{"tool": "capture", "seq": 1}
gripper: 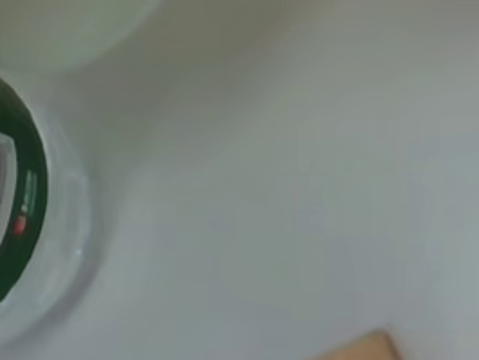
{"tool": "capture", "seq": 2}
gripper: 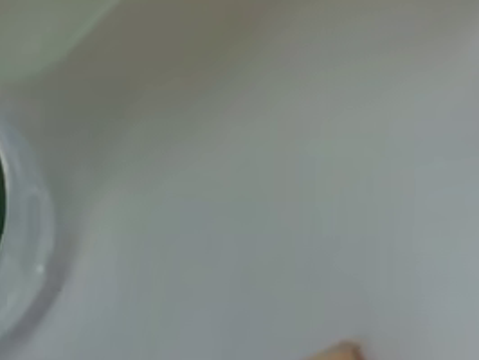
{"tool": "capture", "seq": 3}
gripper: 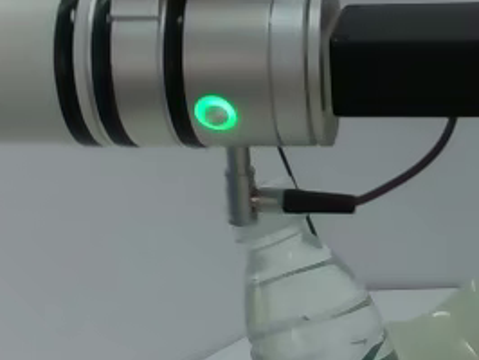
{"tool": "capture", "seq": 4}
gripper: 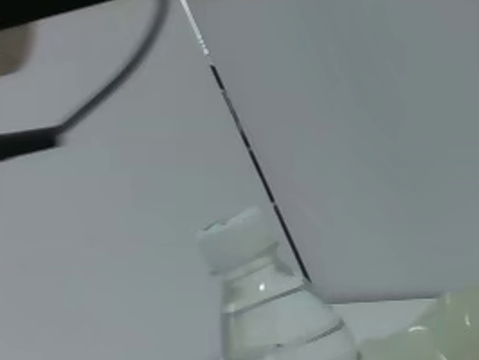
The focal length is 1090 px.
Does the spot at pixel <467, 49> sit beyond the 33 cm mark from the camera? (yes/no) yes
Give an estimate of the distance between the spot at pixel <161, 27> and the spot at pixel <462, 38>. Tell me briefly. My estimate is 35.2 cm.
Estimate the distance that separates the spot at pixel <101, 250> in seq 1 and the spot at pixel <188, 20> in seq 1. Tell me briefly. About 5.2 cm.
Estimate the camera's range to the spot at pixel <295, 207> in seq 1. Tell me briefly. I'd say 21.7 cm.
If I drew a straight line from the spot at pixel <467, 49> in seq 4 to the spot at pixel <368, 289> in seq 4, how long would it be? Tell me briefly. Somewhere around 30.3 cm.
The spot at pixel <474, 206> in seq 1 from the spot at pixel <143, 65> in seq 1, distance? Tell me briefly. About 7.6 cm.
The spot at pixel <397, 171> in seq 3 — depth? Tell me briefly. Maybe 88.4 cm.
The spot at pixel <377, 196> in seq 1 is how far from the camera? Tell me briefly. Somewhere near 21.2 cm.
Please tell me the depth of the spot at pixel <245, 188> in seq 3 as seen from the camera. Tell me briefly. Looks like 43.6 cm.
